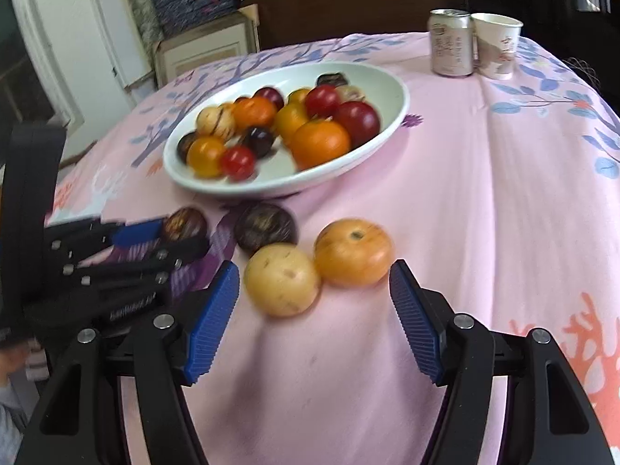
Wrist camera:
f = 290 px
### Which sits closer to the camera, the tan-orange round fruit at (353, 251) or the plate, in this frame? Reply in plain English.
Looks like the tan-orange round fruit.

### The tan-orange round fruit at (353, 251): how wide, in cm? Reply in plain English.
4.3 cm, roughly.

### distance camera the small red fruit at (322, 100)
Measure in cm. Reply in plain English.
It's about 23.0 cm away.

